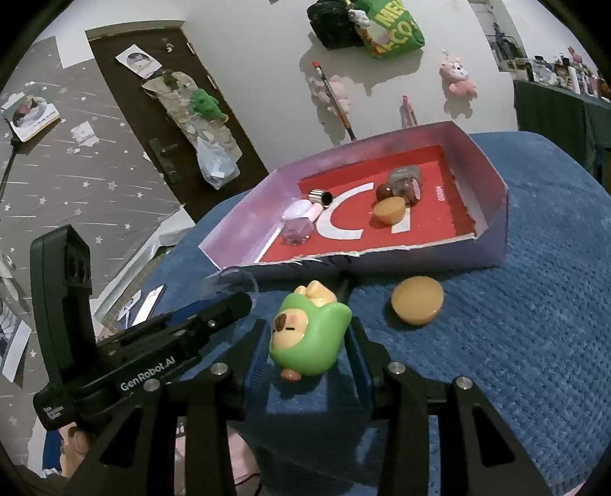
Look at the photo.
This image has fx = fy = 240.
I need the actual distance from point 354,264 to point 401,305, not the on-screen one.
~5.4 centimeters
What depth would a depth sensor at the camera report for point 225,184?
~122.1 centimeters
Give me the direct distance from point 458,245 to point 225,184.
~130.3 centimeters
